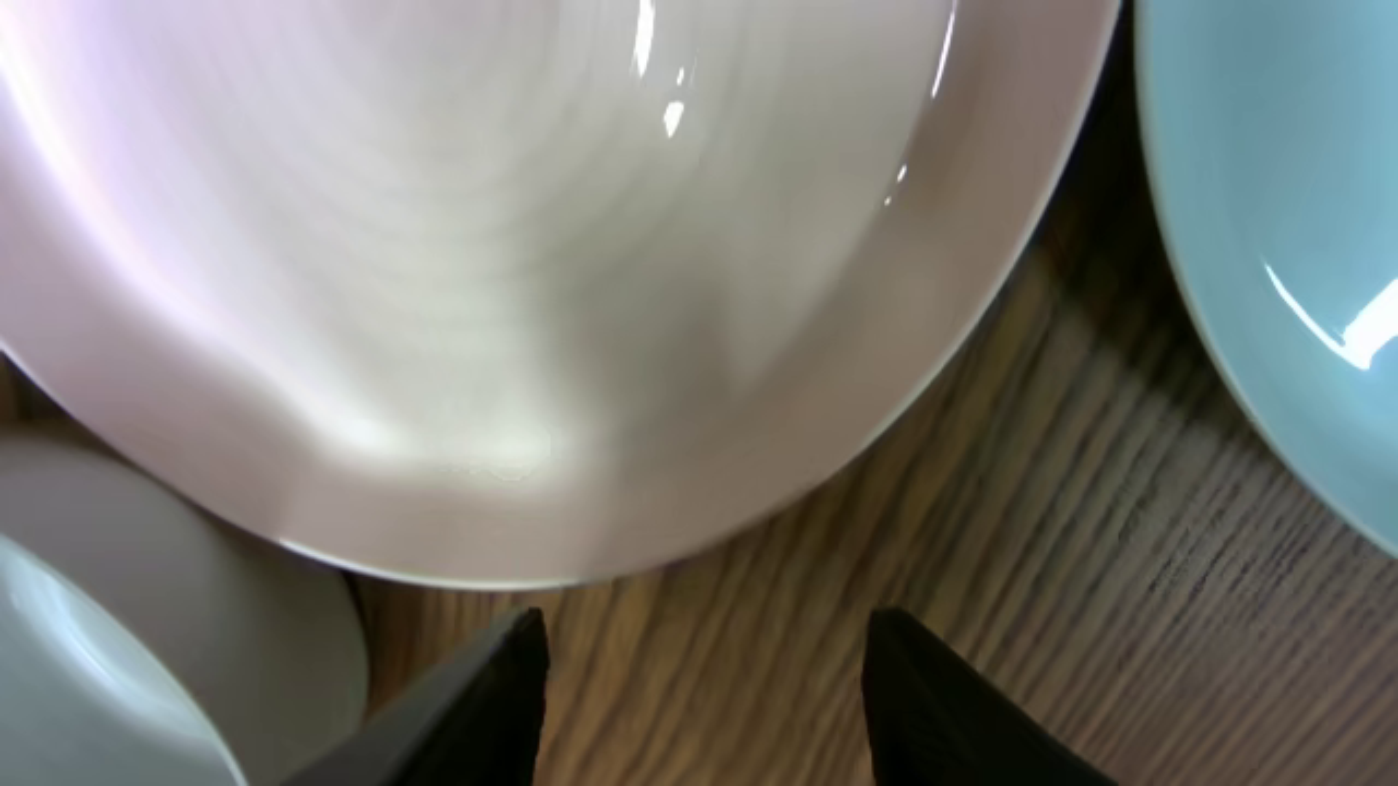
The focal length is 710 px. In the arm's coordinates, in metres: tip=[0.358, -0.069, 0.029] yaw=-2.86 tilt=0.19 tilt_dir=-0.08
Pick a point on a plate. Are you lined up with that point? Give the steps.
Plate: at (492, 276)
Where the gripper would land: (711, 573)
Offset right in the picture ≈ -0.042 m
Offset up in the picture ≈ 0.041 m
Picture right, in the arm's axes = (cos(yaw), sin(yaw)) = (cos(-2.86), sin(-2.86)) = (-0.961, -0.278)
Picture up, in the arm's axes = (-sin(yaw), cos(yaw)) = (0.278, -0.961)
Move = offset right × picture right + offset up × picture up = -0.042 × (-0.961, -0.278) + 0.041 × (0.278, -0.961) = (0.052, -0.028) m
Target = tip + move = (0.358, -0.069) + (0.052, -0.028) = (0.410, -0.097) m
Length of the move = √(0.052² + (-0.028)²) = 0.059 m
Lined up (within 0.02 m)? 0.059 ≥ 0.02, so no
